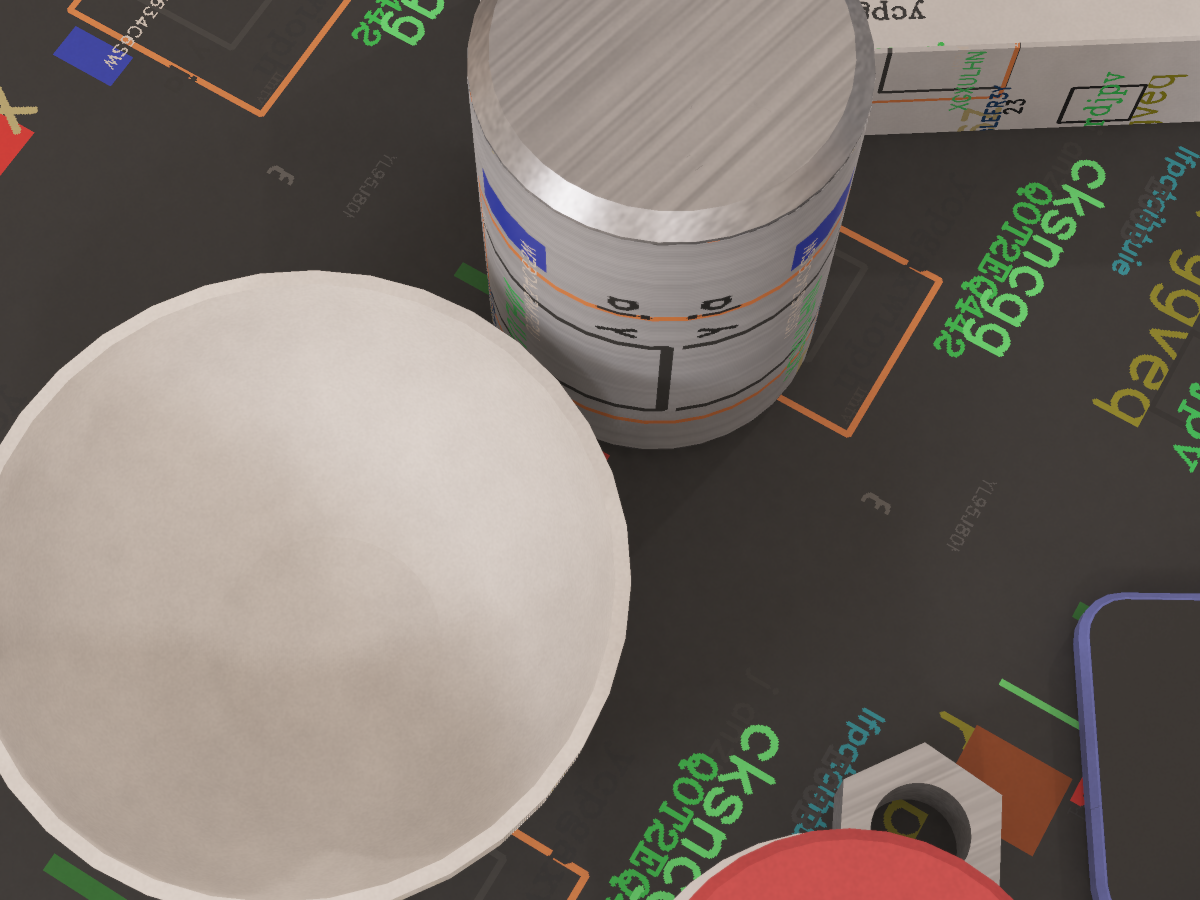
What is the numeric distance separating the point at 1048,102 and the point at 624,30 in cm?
14.6

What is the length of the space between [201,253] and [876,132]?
161mm

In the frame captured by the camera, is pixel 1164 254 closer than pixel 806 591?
No

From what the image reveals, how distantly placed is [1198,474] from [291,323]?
202 mm

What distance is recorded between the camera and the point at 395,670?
43.3 cm

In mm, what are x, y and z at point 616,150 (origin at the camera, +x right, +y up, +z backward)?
(3, 53, -357)

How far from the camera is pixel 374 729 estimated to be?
428 millimetres

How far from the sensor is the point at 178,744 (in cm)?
42.3

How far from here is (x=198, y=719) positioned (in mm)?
427

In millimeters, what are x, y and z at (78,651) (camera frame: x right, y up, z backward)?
(-107, -41, -417)

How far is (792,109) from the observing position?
0.361 meters

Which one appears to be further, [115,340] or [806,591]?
[806,591]

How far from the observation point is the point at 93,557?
1.391 ft

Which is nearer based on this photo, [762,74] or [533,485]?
[762,74]

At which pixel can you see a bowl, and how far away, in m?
(302, 592), 0.439 m

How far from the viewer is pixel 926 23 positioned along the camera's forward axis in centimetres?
45.1

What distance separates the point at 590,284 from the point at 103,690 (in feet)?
0.442

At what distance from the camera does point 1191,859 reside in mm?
415
